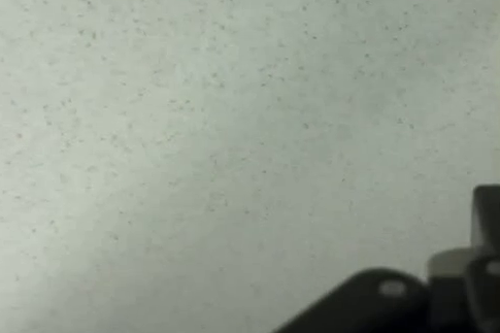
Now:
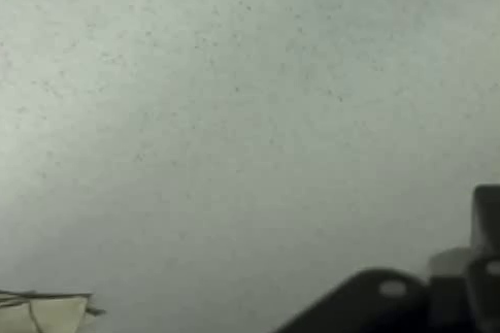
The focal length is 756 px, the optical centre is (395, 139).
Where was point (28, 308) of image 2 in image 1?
out of view
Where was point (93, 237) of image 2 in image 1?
[167, 300]
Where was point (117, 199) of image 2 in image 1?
[190, 256]
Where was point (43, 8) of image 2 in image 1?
[109, 58]
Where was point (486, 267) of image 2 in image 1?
on the gripper
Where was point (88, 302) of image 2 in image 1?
out of view
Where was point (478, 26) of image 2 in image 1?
out of view
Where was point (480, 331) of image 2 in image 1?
on the gripper
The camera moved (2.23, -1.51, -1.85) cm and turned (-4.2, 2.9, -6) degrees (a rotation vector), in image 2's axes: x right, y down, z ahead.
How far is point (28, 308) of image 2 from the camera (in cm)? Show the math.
Same point in image 1: out of view, so can't triangulate
Depth ≈ 55.9 cm
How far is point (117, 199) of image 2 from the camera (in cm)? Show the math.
Same point in image 1: (190, 256)
Lens distortion: small
Without the rotation = (190, 256) rotated by (4.2, -2.9, 6) degrees = (142, 177)
Parallax in x = 142 − 117 = 25 px
Pixels from centre = 142 − 395 = -253 px
Depth = (focal length × move right − pixels from centre × move ahead) ÷ parallax = (756 × 2.23 − (-253) × (-1.85)) ÷ 25 = (1685.88 − 468.05) ÷ 25 = 1217.83 ÷ 25 = 48.7 cm
